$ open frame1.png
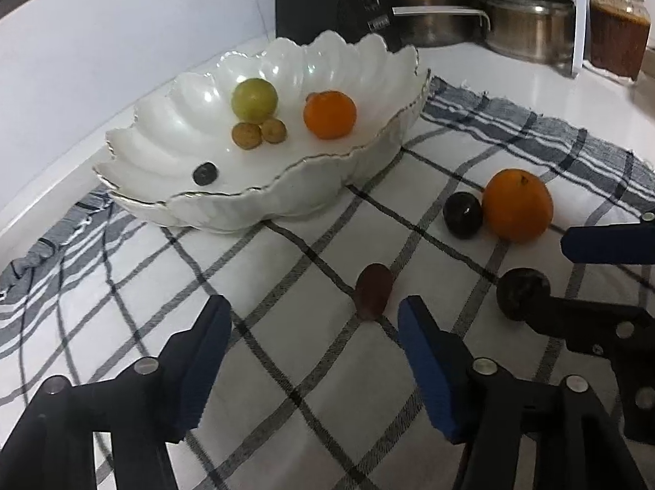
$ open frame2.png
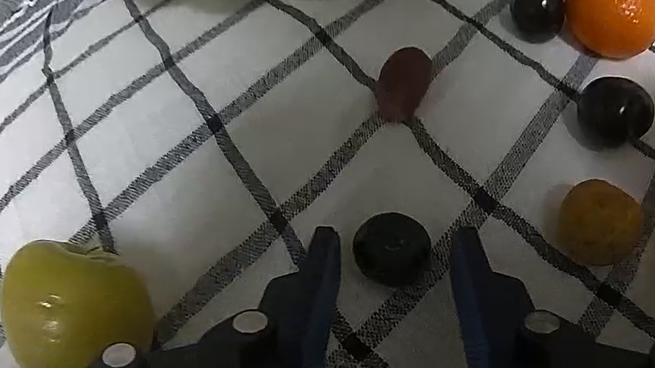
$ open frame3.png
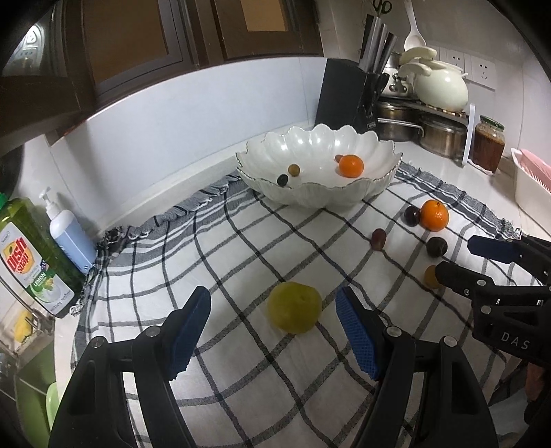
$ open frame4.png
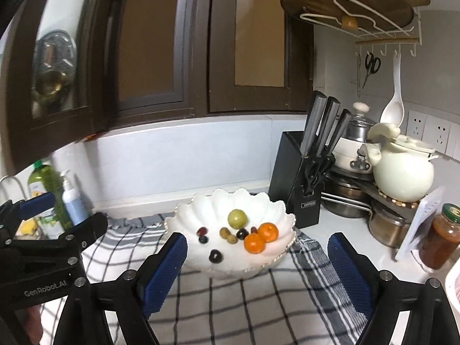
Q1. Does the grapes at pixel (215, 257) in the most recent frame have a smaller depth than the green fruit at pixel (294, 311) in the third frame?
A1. No

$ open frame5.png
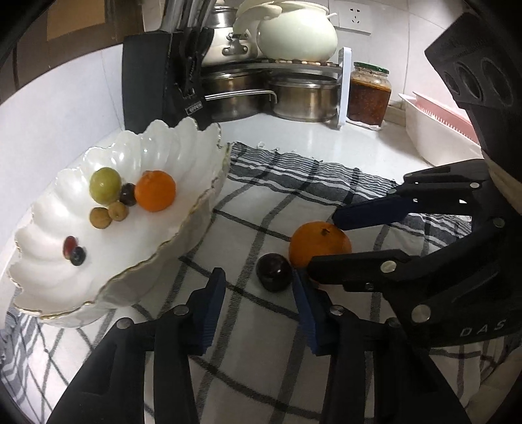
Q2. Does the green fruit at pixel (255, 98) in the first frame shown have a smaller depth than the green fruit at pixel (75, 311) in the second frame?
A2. No

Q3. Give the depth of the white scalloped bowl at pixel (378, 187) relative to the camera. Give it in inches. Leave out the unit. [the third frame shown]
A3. 10.4

